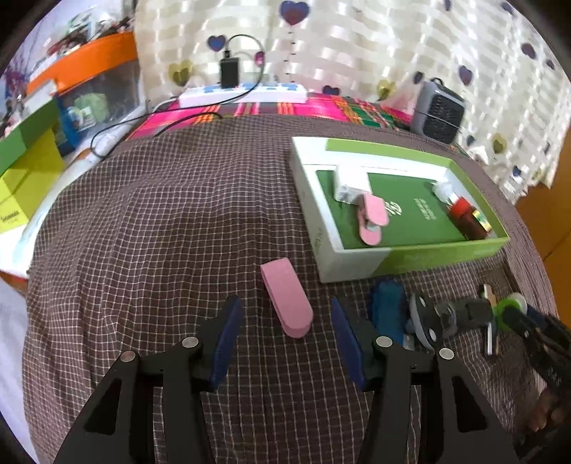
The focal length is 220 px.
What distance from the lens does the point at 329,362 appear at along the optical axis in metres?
0.117

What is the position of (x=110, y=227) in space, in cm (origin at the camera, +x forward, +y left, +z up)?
(15.9, 16.3, 1.5)

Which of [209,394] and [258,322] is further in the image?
[258,322]

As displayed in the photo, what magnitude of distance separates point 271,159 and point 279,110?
17.7 centimetres

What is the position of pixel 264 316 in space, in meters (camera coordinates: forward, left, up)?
(0.132, 0.012, -0.046)

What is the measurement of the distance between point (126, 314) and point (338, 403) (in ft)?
0.489

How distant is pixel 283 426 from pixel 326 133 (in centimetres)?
33.3

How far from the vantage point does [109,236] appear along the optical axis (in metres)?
0.154

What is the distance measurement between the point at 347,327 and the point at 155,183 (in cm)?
21.7

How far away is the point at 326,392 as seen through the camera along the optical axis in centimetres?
10.6

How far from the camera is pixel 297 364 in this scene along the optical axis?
0.379ft

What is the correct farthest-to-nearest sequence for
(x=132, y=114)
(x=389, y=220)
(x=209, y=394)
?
(x=132, y=114) > (x=389, y=220) > (x=209, y=394)

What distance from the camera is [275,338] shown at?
0.124 metres

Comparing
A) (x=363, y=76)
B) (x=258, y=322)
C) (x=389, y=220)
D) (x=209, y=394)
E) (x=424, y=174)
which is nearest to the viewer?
(x=209, y=394)

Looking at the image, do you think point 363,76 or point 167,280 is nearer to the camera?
point 167,280

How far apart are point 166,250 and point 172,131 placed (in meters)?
0.161

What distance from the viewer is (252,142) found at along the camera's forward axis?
25.1 cm

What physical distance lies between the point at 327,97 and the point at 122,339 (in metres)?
0.548

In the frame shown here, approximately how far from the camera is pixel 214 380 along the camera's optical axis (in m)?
0.061

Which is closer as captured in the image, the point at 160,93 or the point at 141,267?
the point at 141,267

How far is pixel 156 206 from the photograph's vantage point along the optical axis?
0.180 meters

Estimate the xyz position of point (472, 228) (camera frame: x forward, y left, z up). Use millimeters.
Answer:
(174, -205, 15)

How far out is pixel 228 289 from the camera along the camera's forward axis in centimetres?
14.1
